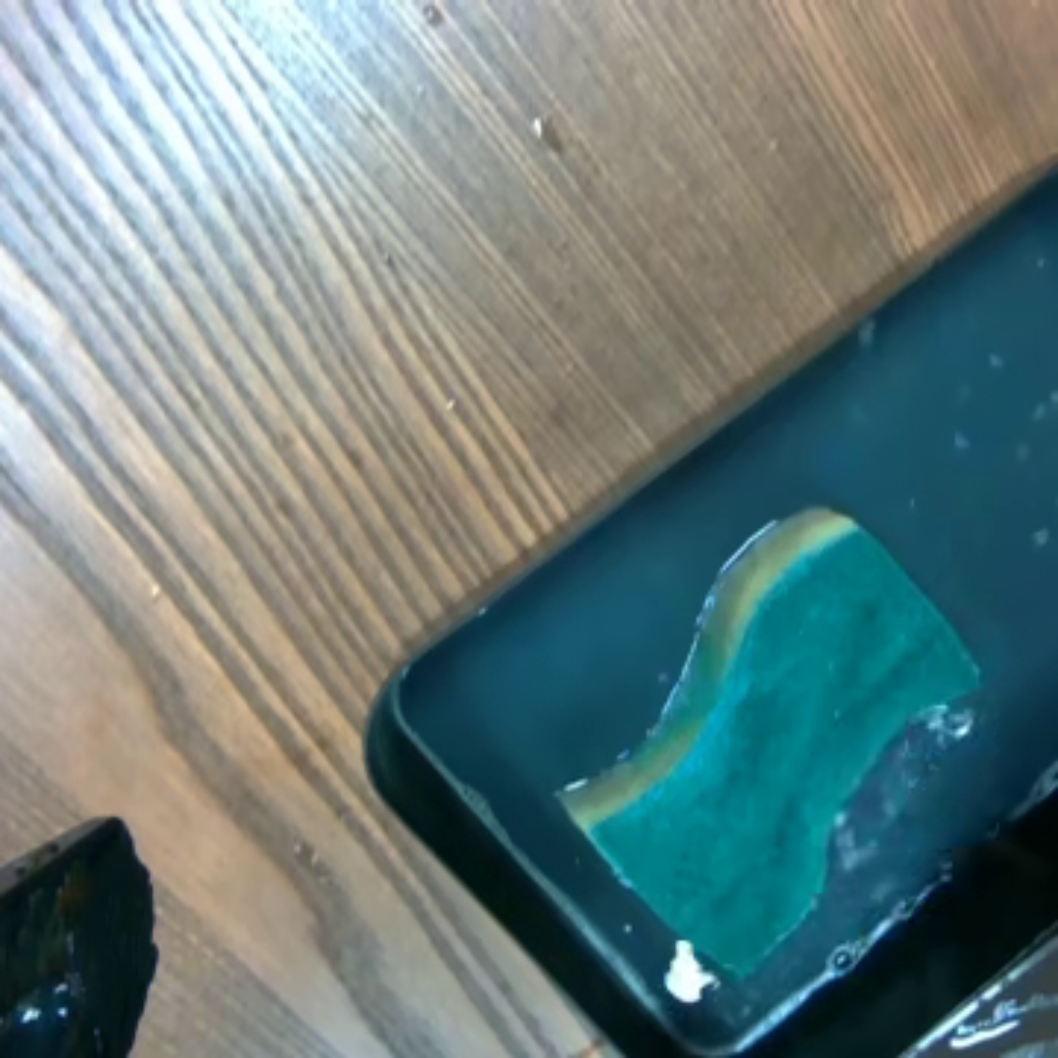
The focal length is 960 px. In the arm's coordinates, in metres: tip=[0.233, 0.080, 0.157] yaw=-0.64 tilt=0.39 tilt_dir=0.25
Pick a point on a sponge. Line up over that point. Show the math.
Sponge: at (830, 656)
Where the gripper would land: (465, 558)
Offset right in the picture ≈ 0.096 m
Offset up in the picture ≈ -0.026 m
Picture right, in the arm's axes = (cos(yaw), sin(yaw)) = (cos(-0.64), sin(-0.64)) = (0.802, -0.597)
Picture up, in the arm's axes = (-sin(yaw), cos(yaw)) = (0.597, 0.802)
Move = offset right · picture right + offset up · picture up = 0.096 · (0.802, -0.597) + (-0.026) · (0.597, 0.802) = (0.061, -0.078) m
Target = tip + move = (0.233, 0.080) + (0.061, -0.078) = (0.294, 0.002) m
Distance to move = √(0.061² + (-0.078)²) = 0.099 m
Lined up before moving (within 0.02 m)? 0.099 ≥ 0.02, so no
